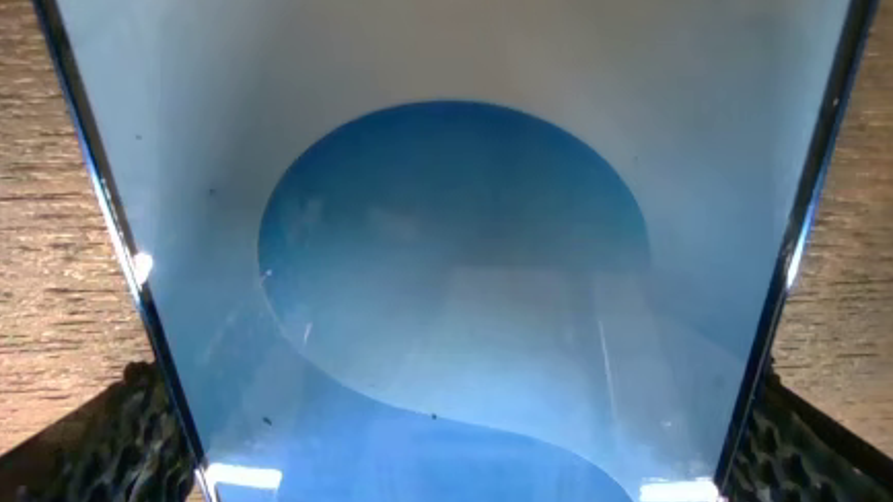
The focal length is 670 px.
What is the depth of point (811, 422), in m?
0.076
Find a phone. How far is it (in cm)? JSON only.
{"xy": [457, 27], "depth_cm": 6.0}
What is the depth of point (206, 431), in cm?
8.6
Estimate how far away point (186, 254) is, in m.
0.072
